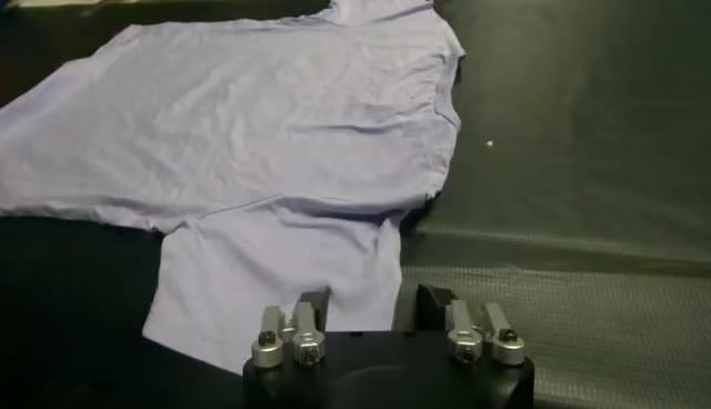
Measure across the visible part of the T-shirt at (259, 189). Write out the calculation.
True size: about 37.1 cm
Endpoints: (40, 216), (448, 166)
Apparent size = sqrt((448 - 40)^2 + (216 - 166)^2) = 411 px
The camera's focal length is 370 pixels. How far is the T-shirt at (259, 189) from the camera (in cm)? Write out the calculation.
Depth = focal length * true size / apparent size = 370 * 37.1 / 411 = 33.4 cm
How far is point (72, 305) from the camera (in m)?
0.269
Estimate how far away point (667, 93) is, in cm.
31.4
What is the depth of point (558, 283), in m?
0.227
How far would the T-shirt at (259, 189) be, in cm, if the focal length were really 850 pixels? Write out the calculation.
Depth = focal length * true size / apparent size = 850 * 37.1 / 411 = 76.7 cm
